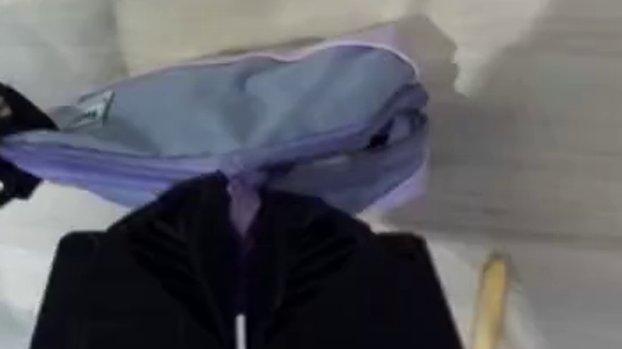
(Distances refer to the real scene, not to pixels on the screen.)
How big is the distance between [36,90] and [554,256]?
31.4 cm

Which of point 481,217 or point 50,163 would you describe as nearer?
point 50,163

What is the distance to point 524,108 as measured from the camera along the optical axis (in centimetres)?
31.9

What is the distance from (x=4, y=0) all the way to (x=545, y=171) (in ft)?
1.08

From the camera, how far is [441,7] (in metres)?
0.32

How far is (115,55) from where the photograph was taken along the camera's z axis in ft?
1.22

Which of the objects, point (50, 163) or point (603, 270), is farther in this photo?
point (603, 270)

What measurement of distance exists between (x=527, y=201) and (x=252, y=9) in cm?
17.1

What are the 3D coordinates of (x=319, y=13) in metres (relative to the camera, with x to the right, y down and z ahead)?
(0.004, -0.084, 0.334)

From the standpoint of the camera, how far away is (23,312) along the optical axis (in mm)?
441

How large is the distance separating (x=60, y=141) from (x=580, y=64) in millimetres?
239

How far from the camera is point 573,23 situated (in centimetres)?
30.4

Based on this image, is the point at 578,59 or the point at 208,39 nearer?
the point at 578,59

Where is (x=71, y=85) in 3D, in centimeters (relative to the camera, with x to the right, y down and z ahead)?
(-14.9, -5.5, 38.5)

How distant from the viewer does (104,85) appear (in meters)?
0.38

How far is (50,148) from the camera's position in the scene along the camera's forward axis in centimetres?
28.0

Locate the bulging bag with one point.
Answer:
[229,118]

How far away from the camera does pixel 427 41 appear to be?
0.32 meters
